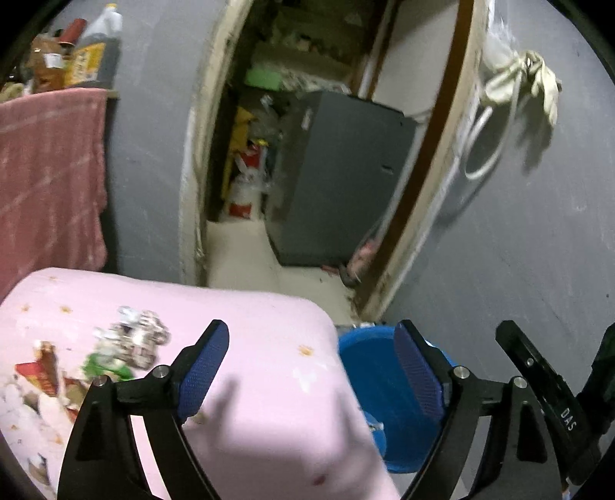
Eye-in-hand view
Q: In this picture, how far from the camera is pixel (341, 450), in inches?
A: 5.3
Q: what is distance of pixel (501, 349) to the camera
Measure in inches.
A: 18.8
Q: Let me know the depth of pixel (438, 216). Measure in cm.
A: 71.5
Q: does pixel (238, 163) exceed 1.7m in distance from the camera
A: No.
